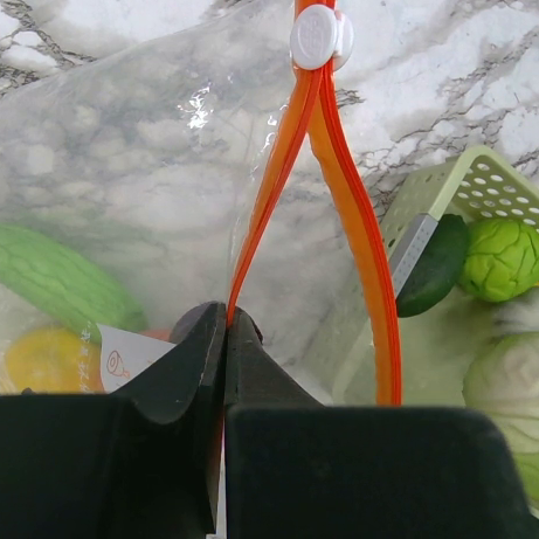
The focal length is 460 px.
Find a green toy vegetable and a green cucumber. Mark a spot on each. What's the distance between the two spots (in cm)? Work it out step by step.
Green toy vegetable: pixel (508, 254), depth: about 35.3 cm
Green cucumber: pixel (437, 270), depth: about 34.4 cm
Offset across the image: about 6.0 cm
Depth offset = 35.3 - 34.4 = 0.9 cm
Total distance = sqrt(offset across the image^2 + depth offset^2) = sqrt(6.0^2 + 0.9^2) = 6.1 cm
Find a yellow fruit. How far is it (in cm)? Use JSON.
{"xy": [50, 359], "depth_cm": 29.2}
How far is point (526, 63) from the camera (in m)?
0.419
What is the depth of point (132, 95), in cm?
33.1
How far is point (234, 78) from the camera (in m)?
0.349
